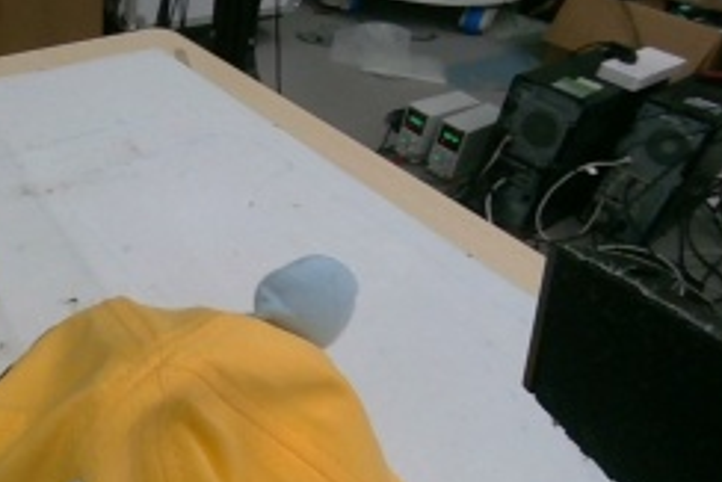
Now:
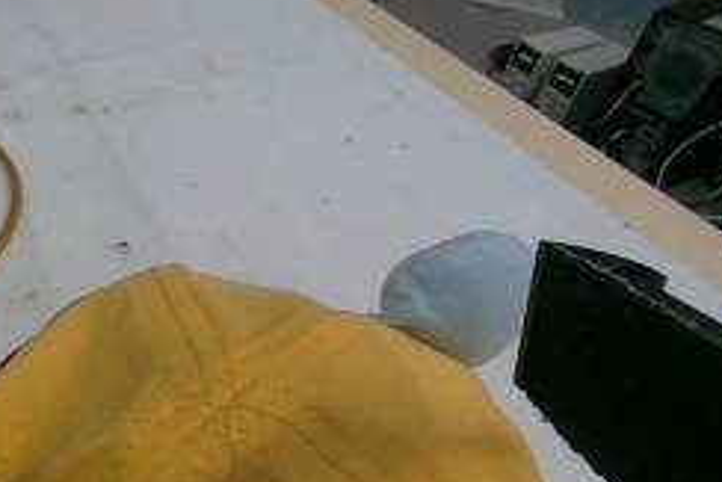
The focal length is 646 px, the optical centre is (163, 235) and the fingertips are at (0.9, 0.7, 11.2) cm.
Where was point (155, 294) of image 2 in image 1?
[107, 314]
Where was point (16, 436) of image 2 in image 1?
[20, 415]
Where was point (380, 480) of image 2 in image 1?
[258, 413]
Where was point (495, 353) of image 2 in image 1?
[334, 335]
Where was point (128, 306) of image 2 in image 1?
[90, 323]
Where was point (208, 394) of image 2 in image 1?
[147, 361]
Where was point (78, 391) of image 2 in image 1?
[60, 382]
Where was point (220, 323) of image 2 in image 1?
[151, 324]
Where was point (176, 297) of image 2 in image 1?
[121, 314]
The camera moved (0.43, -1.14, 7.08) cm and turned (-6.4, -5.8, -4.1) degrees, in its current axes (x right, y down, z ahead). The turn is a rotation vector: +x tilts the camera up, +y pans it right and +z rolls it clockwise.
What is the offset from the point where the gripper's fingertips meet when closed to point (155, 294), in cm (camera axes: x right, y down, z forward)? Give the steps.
Same point in image 1: (107, 314)
Lens distortion: small
Without the rotation = (107, 314) rotated by (6.4, 5.8, 4.1) degrees = (170, 239)
Disparity in y = 239 − 294 = -55 px
Pixels from centre = 239 − 235 = 4 px
Depth = (focal length × move down − pixels from centre × move ahead) ÷ disparity = (646 × (-1.14) − 4 × 7.08) ÷ (-55) = (-736.44 − 28.32) ÷ (-55) = -764.76 ÷ (-55) = 13.9 cm
Right of the camera = (x − centre x) × depth ÷ focal length = (155 − 163) × 13.9 ÷ 646 = -0.2 cm
Down from the camera = (y − centre y) × depth ÷ focal length = (294 − 235) × 13.9 ÷ 646 = 1.3 cm
From the fingertips = (right, down, depth) − fingertips = (-0.2, 1.3, 13.9) − (0.9, 0.7, 11.2) = (-1.1, 0.6, 2.7) cm
Would closing now pinch that exact spot? no
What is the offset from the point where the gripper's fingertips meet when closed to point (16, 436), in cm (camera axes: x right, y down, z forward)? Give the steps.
Same point in image 1: (20, 415)
Lens distortion: small
Without the rotation = (20, 415) rotated by (6.4, 5.8, 4.1) degrees = (80, 329)
Disparity in y = 329 − 436 = -107 px
Pixels from centre = 329 − 235 = 94 px
Depth = (focal length × move down − pixels from centre × move ahead) ÷ disparity = (646 × (-1.14) − 94 × 7.08) ÷ (-107) = (-736.44 − 665.52) ÷ (-107) = -1401.96 ÷ (-107) = 13.1 cm
Right of the camera = (x − centre x) × depth ÷ focal length = (16 − 163) × 13.1 ÷ 646 = -3.0 cm
Down from the camera = (y − centre y) × depth ÷ focal length = (436 − 235) × 13.1 ÷ 646 = 4.1 cm
From the fingertips = (right, down, depth) − fingertips = (-3.0, 4.1, 13.1) − (0.9, 0.7, 11.2) = (-3.9, 3.4, 1.9) cm
Would closing now pinch that exact spot? no
